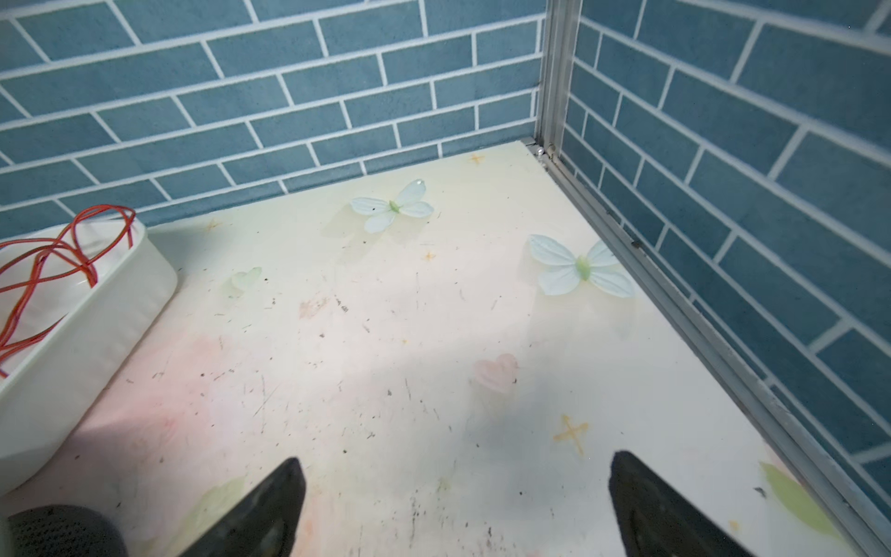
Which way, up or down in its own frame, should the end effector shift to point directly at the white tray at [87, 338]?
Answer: For pointing at the white tray at [87, 338], the required vertical shift in the gripper's frame is down.
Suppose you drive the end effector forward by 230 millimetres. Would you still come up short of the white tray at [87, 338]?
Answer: No
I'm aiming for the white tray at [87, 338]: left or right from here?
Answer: The white tray at [87, 338] is positioned to the gripper's left.
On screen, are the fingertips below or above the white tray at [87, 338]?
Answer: The fingertips appear below the white tray at [87, 338] in the camera image.
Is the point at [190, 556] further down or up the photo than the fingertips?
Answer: In the photo, the point at [190, 556] appears further down.
